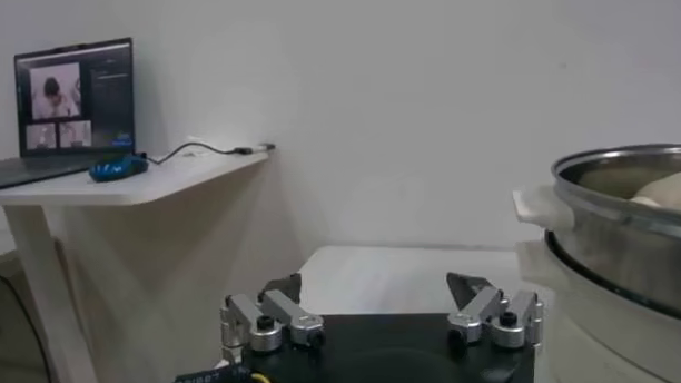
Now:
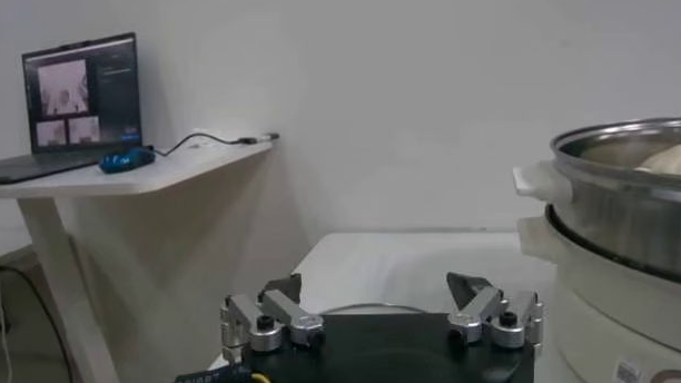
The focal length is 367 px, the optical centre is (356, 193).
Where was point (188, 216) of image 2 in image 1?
[180, 224]
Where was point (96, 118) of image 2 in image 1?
[88, 122]
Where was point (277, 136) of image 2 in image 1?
[273, 146]
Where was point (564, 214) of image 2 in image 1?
[565, 241]
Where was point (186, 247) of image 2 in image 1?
[176, 256]
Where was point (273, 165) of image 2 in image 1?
[268, 175]
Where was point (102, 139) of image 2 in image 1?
[94, 144]
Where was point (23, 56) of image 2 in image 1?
[16, 57]
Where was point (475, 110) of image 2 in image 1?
[473, 127]
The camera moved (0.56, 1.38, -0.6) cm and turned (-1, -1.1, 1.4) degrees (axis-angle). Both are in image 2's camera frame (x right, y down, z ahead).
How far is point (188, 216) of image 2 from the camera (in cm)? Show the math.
Match in image 1: (180, 224)
Lens distortion: small
Without the rotation = (180, 224) rotated by (1, 1.1, -1.4) degrees = (190, 221)
Shift in y = 221 - 216 = 5 px, too small to triangulate
Depth by eye ~ 91.1 cm
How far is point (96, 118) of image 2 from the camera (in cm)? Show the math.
Match in image 1: (88, 122)
Lens distortion: small
Without the rotation = (88, 122) rotated by (1, 1.1, -1.4) degrees = (96, 123)
Shift in y = 123 - 118 = 5 px, too small to triangulate
Depth by eye ~ 84.2 cm
